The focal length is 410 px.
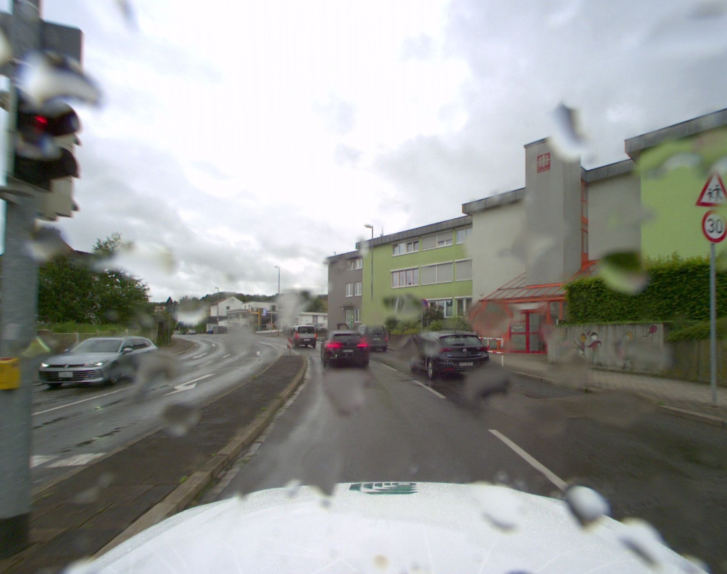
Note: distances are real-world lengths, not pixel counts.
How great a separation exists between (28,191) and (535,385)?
1036 cm

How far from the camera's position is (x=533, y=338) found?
20.8m

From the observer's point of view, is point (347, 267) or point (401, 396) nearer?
point (401, 396)

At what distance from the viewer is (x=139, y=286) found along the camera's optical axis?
30878 millimetres

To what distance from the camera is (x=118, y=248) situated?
3194 cm

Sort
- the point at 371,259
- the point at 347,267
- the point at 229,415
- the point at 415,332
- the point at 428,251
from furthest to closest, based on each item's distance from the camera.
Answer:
the point at 347,267 → the point at 371,259 → the point at 428,251 → the point at 415,332 → the point at 229,415

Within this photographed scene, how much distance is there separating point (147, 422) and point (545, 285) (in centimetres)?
2104

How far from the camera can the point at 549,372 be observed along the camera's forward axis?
11.8 m

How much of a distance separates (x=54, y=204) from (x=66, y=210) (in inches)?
4.7

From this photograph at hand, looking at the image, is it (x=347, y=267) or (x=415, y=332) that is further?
(x=347, y=267)

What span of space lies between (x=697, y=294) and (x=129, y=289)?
109ft

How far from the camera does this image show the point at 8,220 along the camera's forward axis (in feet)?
9.34

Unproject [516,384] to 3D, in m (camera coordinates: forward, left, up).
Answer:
(10.42, -4.06, -2.55)

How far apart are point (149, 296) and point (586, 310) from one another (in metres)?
29.4

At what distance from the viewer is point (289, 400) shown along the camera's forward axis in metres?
8.75

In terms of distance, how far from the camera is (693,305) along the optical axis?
10.8 m

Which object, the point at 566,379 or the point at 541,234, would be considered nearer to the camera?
the point at 566,379

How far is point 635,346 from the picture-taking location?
11.5m

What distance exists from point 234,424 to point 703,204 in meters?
8.44

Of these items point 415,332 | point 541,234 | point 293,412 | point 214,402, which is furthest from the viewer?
point 415,332

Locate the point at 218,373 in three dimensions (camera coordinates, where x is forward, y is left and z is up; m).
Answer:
(14.63, 5.20, -3.11)

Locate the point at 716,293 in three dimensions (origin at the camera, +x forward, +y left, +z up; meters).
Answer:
(10.40, -9.27, -0.19)

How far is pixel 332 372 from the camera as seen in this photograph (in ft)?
51.0
